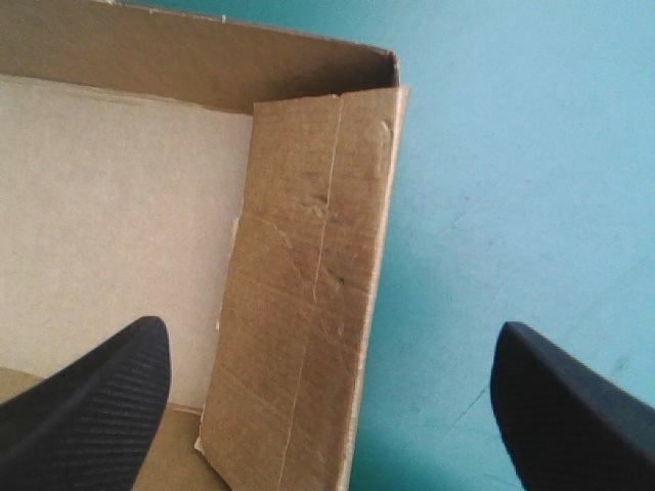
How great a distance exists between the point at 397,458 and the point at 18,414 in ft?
0.796

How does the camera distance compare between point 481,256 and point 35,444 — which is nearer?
point 35,444

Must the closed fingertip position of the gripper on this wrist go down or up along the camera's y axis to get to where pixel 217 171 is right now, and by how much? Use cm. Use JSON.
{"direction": "up", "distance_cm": 6.1}

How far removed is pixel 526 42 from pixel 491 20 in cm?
2.3

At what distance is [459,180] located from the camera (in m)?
0.282

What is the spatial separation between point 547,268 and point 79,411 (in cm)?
25.2

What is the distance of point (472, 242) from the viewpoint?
280 mm

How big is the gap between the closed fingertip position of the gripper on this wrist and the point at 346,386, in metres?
0.051

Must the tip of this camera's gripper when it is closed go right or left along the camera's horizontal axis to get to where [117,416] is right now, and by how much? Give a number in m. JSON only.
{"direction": "left", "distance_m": 0.041}

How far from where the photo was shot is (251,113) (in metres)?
0.286

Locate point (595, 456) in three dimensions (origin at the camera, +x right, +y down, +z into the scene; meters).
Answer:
(0.042, 0.037, 0.080)

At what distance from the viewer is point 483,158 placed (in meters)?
0.282

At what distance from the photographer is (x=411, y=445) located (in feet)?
0.917

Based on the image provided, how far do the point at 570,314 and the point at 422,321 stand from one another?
0.079 metres

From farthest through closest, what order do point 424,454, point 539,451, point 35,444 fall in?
1. point 424,454
2. point 539,451
3. point 35,444

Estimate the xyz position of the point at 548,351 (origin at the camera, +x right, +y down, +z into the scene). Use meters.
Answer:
(0.045, 0.026, 0.103)

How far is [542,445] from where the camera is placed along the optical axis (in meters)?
0.098

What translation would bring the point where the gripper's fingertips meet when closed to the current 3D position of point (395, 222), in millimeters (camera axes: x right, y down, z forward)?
(38, -32, 162)

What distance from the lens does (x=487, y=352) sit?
27.8 cm

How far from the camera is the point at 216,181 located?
0.947ft

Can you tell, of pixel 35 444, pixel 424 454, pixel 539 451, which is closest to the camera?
pixel 35 444

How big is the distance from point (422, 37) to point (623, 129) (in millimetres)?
120

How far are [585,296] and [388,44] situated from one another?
0.576 feet

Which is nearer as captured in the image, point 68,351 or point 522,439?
point 522,439

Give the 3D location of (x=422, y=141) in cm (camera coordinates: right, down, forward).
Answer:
(5.4, -4.5, 28.5)

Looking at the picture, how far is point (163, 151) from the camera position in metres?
0.291
